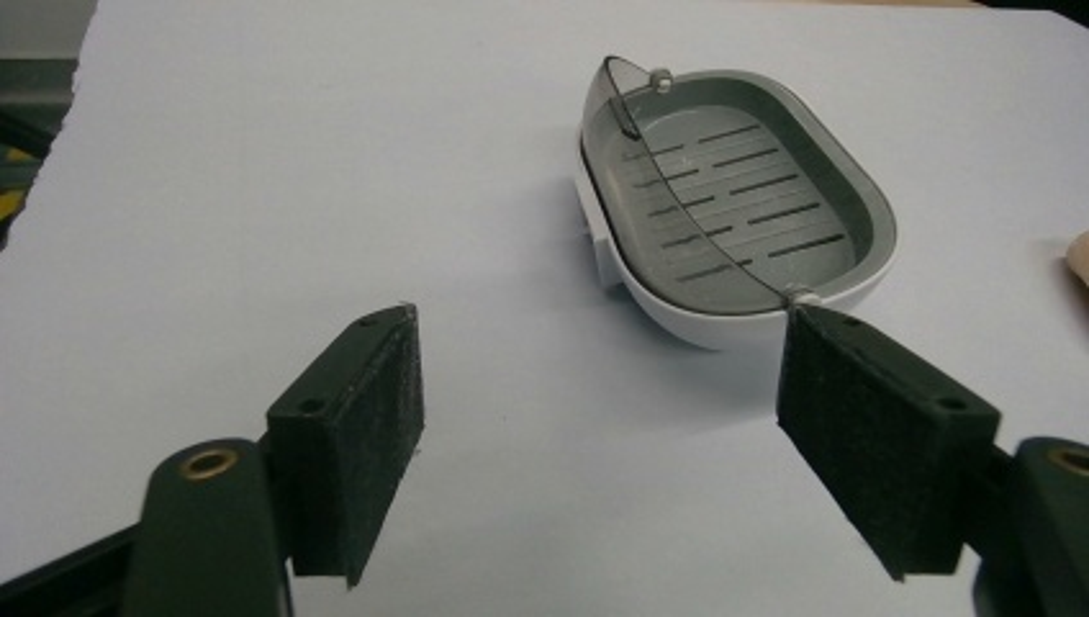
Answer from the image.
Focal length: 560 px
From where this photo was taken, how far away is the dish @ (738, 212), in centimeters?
It's 20.1 cm away.
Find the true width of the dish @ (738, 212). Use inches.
That'd be about 4.0 in.
